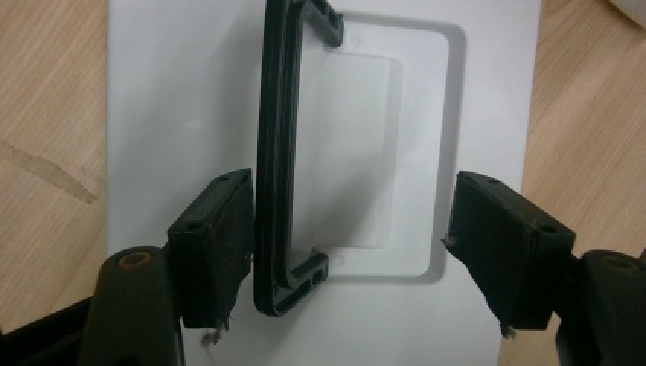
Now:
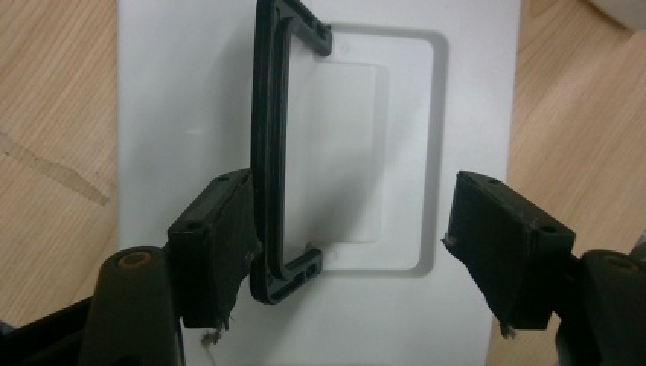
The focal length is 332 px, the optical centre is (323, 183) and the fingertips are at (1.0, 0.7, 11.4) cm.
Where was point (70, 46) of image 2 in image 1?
[55, 28]
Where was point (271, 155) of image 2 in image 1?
[280, 152]
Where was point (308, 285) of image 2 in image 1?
[313, 293]
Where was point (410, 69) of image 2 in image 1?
[425, 64]
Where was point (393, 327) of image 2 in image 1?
[402, 335]
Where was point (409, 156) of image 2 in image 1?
[421, 157]
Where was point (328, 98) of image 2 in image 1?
[337, 92]
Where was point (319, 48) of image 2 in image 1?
[330, 37]
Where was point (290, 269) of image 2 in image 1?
[296, 276]
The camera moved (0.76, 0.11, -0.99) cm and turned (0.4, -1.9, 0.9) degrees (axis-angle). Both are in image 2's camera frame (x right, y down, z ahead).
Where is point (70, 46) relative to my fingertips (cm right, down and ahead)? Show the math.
Match in image 1: (55, 28)
Lens distortion: small
Corrected for the turn = (55, 28) rotated by (-0.4, 1.9, -0.9) degrees = (71, 39)
Disparity in y = 39 - 46 = -7 px, too small to triangulate
Depth by eye ≈ 16.2 cm
Right of the camera ≈ -12.5 cm
Down from the camera ≈ -6.8 cm
From the fingertips = (right, down, depth) - fingertips = (-12.5, -6.8, 16.2) - (1.0, 0.7, 11.4) = (-13.5, -7.5, 4.8) cm
Would closing now pinch that exact spot? no
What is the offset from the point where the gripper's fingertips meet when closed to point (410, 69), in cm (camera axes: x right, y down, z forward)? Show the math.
Match in image 1: (425, 64)
Lens distortion: small
Corrected for the turn = (425, 64) rotated by (-0.4, 1.9, -0.9) degrees = (435, 64)
Disparity in x = 435 - 410 = 25 px
Pixels from centre = 435 - 323 = 112 px
Depth = (focal length · move right - pixels from centre · move ahead) / disparity = (332 · 0.76 - 112 · (-0.99)) / 25 = (252.32 - (-110.88)) / 25 = 363.2 / 25 = 14.5 cm
Right of the camera = (x - centre x) · depth / focal length = (410 - 323) · 14.5 / 332 = 3.8 cm
Down from the camera = (y - centre y) · depth / focal length = (69 - 183) · 14.5 / 332 = -5.0 cm
From the fingertips = (right, down, depth) - fingertips = (3.8, -5.0, 14.5) - (1.0, 0.7, 11.4) = (2.8, -5.7, 3.1) cm
Would closing now pinch that exact spot? no
